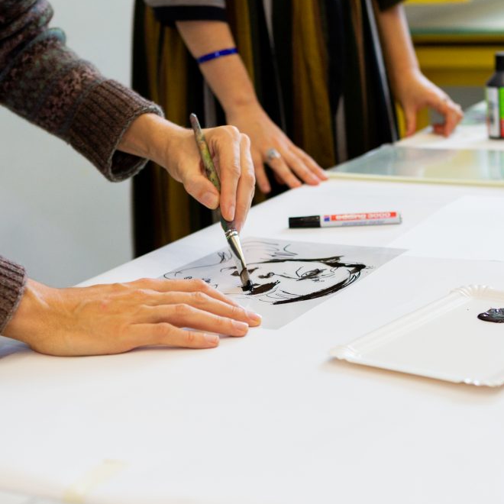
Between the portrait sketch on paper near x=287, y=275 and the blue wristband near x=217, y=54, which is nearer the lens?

the portrait sketch on paper

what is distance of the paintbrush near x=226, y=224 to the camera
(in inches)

60.5 in

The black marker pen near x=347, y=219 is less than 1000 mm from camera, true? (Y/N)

N

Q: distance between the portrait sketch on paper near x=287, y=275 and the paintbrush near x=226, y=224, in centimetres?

9.9 cm

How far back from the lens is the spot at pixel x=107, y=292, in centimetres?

136.4 cm

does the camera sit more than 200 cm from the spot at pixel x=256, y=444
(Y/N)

N

